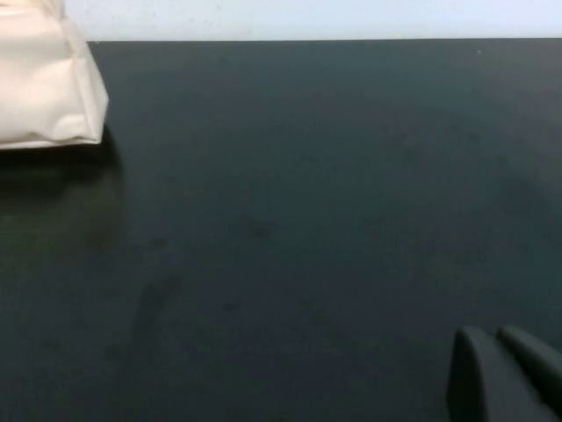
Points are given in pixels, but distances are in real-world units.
1. Could you work out the distance between pixel (319, 78) and pixel (233, 345)? No need to be exact.
~25 cm
2. Give the depth of pixel (238, 325) relative to the camera. No need to be exact.
~24 cm
3. I'd like the distance from the camera to pixel (290, 247). No need to be exact.
~28 cm
